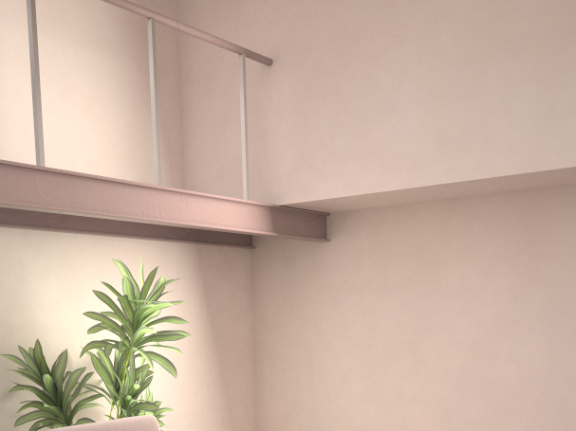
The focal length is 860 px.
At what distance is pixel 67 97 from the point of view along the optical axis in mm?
5718

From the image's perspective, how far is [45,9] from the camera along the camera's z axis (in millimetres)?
5654

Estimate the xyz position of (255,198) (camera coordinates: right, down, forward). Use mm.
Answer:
(-228, -108, 6229)

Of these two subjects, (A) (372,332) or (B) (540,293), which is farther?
(A) (372,332)

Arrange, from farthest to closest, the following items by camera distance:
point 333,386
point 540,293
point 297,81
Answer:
point 333,386, point 297,81, point 540,293

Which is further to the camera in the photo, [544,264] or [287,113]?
[287,113]

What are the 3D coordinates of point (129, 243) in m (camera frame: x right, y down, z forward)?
(-1.07, 0.19, 5.89)

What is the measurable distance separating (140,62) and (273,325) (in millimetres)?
2166

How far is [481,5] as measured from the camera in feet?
17.9

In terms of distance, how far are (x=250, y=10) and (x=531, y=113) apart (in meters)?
2.17

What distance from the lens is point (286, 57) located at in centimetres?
619

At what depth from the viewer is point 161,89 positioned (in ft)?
21.3

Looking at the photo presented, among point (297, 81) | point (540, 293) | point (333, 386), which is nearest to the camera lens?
point (540, 293)

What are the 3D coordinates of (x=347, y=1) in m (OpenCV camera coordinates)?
(0.37, -1.30, 5.96)

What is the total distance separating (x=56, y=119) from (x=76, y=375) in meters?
1.67

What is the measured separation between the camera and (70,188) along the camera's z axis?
455 cm

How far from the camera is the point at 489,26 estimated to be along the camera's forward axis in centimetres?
542

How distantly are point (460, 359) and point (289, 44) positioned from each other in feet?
7.93

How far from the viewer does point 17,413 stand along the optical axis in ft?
16.1

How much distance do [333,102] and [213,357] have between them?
2039 millimetres

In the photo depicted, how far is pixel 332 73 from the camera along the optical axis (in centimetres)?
597

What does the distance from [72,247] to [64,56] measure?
120cm

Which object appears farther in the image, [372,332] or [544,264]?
[372,332]
